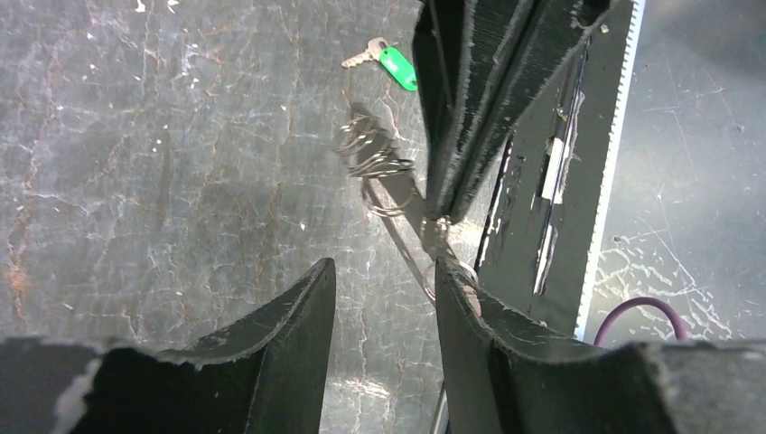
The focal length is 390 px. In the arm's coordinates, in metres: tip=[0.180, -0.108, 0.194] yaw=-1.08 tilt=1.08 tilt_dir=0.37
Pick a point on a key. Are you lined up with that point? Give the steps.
Key: pixel (396, 66)
Going straight down, the gripper lands at: (337, 280)
Offset right in the image ≈ 0.052 m
Offset up in the image ≈ 0.203 m
Image right, in the arm's axes = (cos(yaw), sin(yaw)) = (cos(-1.08), sin(-1.08)) = (0.471, -0.882)
Image up, in the arm's axes = (-sin(yaw), cos(yaw)) = (0.882, 0.471)
Move = offset right × image right + offset up × image up = 0.052 × (0.471, -0.882) + 0.203 × (0.882, 0.471) = (0.204, 0.050) m
Goal = tip + move = (0.180, -0.108) + (0.204, 0.050) = (0.384, -0.058) m
Length of the move = √(0.204² + 0.050²) = 0.210 m
Lined up (within 0.02 m)? 0.210 ≥ 0.02, so no
